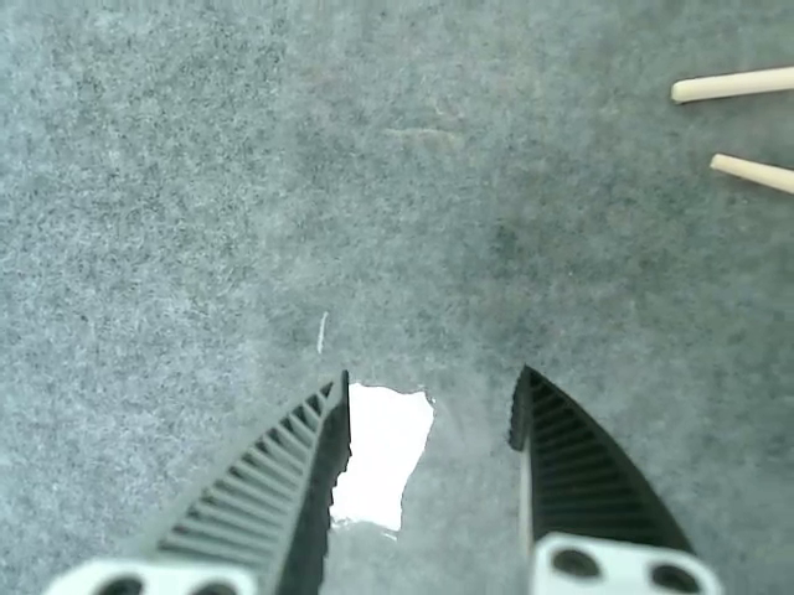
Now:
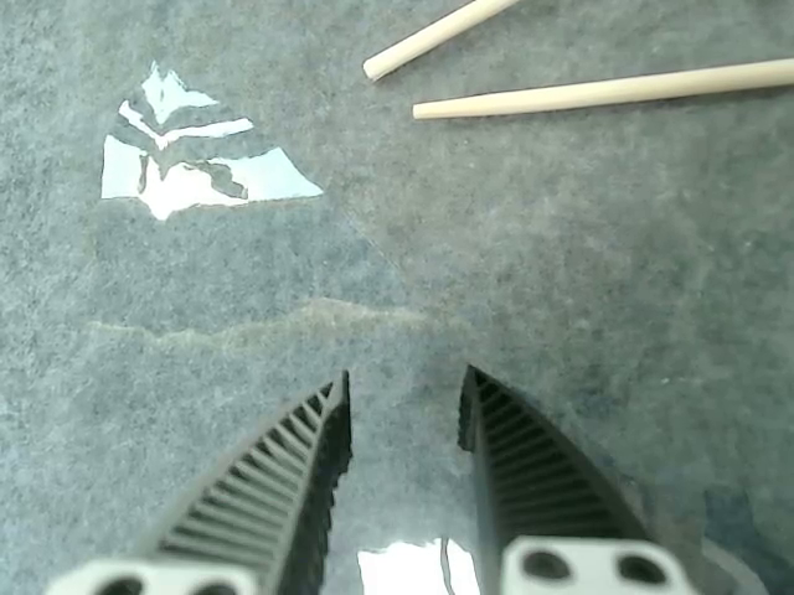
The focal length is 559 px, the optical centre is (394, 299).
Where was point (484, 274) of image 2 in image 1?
[717, 331]
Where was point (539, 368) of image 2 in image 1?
[736, 422]
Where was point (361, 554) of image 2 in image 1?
hidden
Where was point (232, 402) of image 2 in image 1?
[444, 367]
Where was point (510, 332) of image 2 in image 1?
[722, 387]
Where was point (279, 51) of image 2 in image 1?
[574, 20]
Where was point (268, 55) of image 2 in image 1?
[560, 19]
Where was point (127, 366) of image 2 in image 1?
[339, 302]
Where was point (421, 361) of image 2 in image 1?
[634, 387]
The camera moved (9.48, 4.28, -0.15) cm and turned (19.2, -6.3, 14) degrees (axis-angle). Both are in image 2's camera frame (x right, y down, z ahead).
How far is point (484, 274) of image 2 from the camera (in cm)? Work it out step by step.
Match in image 1: (717, 331)
Lens distortion: small
Without the rotation = (717, 331) rotated by (-19.2, 6.3, -14) degrees = (849, 436)
Parallax in x = 849 - 484 = 365 px
Pixels from centre = 849 - 394 = 455 px
Depth = (focal length · move right - pixels from centre · move ahead) / parallax = (559 · 9.48 - 455 · (-0.15)) / 365 = (5299.32 - (-68.25)) / 365 = 5367.57 / 365 = 14.7 cm
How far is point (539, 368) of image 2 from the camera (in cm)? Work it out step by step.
Match in image 1: (736, 422)
Lens distortion: small
Without the rotation = (736, 422) rotated by (-19.2, 6.3, -14) degrees = (927, 541)
Parallax in x = 927 - 539 = 388 px
Pixels from centre = 927 - 394 = 533 px
Depth = (focal length · move right - pixels from centre · move ahead) / parallax = (559 · 9.48 - 533 · (-0.15)) / 388 = (5299.32 - (-79.95)) / 388 = 5379.27 / 388 = 13.9 cm
